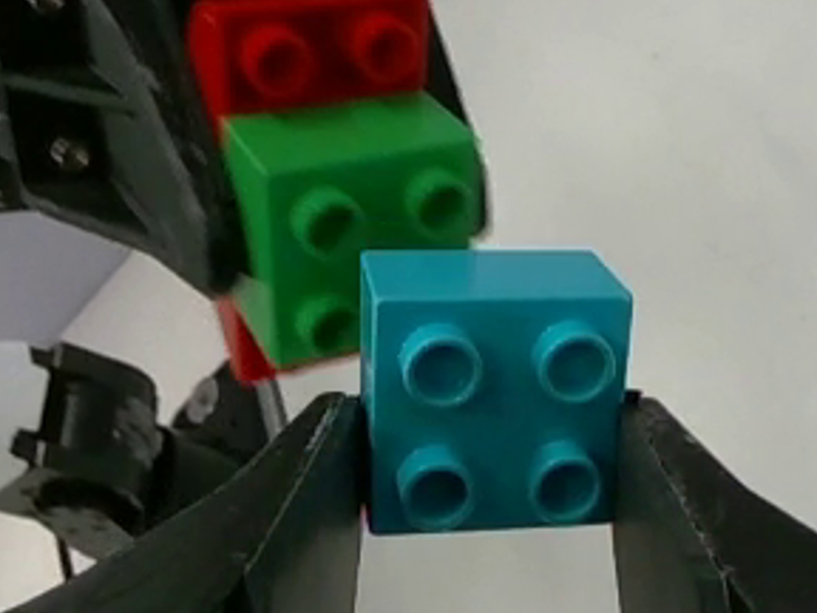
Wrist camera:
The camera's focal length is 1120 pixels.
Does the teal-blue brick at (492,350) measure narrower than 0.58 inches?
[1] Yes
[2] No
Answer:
2
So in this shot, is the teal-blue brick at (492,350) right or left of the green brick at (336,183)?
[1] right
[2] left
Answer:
1
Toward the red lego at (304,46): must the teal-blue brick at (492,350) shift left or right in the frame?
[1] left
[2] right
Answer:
1
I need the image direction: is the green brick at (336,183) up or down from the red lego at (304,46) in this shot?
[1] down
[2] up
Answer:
1
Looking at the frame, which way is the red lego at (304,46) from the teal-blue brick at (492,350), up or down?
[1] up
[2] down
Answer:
1
